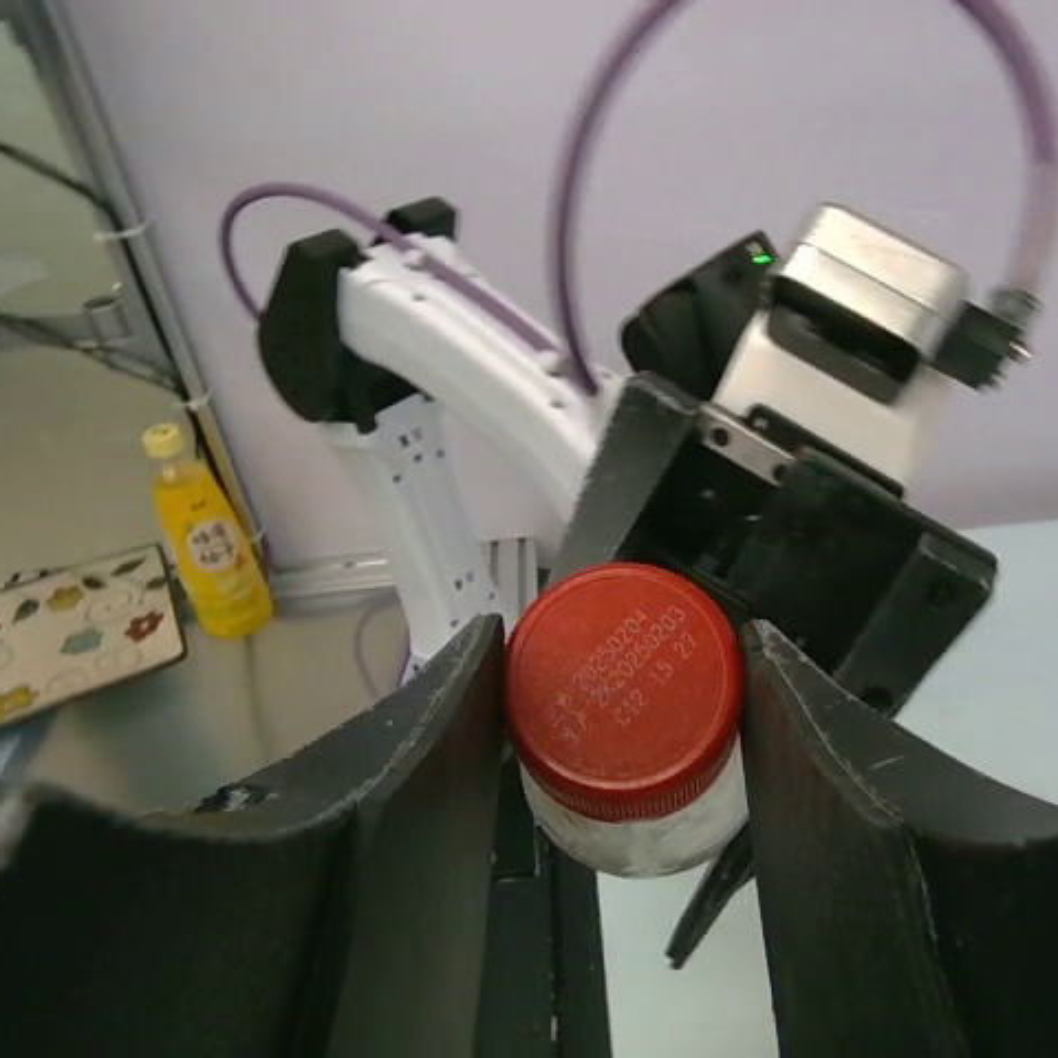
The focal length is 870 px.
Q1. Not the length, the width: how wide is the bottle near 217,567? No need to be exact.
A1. Just about 6 centimeters.

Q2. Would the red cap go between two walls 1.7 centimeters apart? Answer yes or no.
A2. No

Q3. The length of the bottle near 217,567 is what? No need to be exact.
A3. About 22 centimeters, I think.

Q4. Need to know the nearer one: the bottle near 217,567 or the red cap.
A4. The red cap is closer to the camera.

